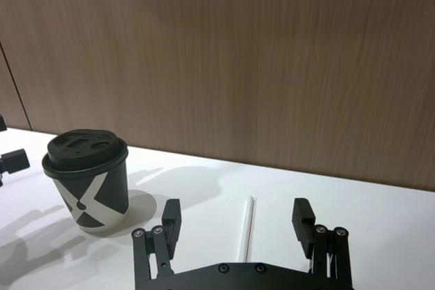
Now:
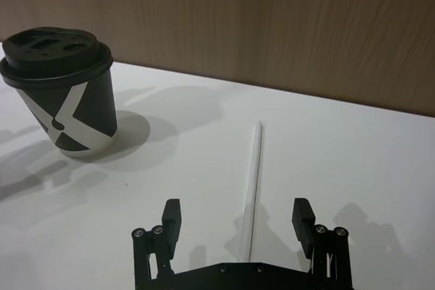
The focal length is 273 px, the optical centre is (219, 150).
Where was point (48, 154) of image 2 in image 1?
[69, 230]
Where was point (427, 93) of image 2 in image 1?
[395, 166]
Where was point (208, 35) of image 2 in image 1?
[207, 125]
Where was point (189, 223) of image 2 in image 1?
out of view
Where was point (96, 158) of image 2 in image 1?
[109, 233]
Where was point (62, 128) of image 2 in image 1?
[84, 208]
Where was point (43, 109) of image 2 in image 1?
[72, 194]
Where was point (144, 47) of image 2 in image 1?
[154, 134]
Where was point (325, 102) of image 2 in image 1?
[310, 177]
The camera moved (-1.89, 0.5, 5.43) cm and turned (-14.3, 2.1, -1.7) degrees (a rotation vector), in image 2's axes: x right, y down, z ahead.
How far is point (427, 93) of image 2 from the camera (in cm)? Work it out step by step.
Same point in image 1: (395, 166)
Lens distortion: small
With the camera's turn undone = (395, 166) rotated by (14.3, -2.1, 1.7) degrees = (384, 103)
Shift in x = 384 − 427 = -43 px
Pixels from centre = 384 − 219 = 165 px
Depth = (focal length × move right − pixels from centre × move ahead) ÷ shift = (273 × (-1.89) − 165 × 5.43) ÷ (-43) = (-515.97 − 895.95) ÷ (-43) = -1411.92 ÷ (-43) = 32.8 cm
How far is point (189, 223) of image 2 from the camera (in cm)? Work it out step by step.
Same point in image 1: out of view, so can't triangulate
Estimated depth ≈ 23.1 cm
